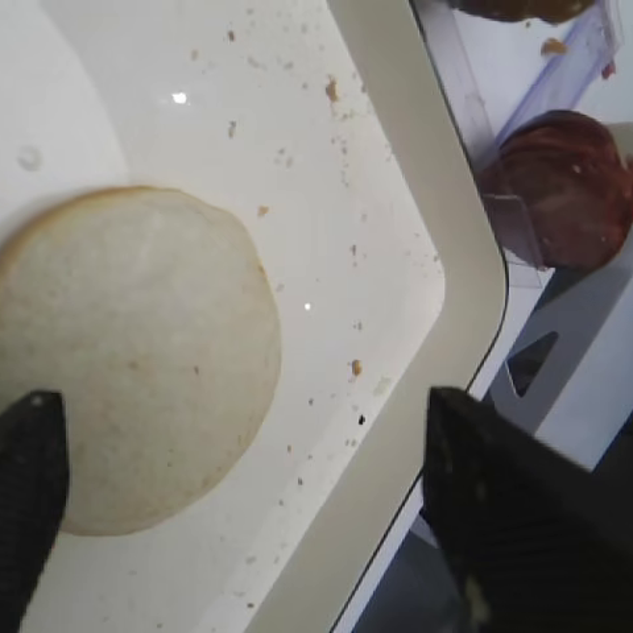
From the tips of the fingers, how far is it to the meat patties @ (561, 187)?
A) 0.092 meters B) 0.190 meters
B)
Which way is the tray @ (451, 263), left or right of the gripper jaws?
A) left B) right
B)
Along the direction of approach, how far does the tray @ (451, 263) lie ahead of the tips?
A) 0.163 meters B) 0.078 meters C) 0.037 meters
A)
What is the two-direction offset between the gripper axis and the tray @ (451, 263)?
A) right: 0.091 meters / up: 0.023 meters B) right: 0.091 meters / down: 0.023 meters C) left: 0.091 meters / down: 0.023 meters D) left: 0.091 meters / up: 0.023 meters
B)
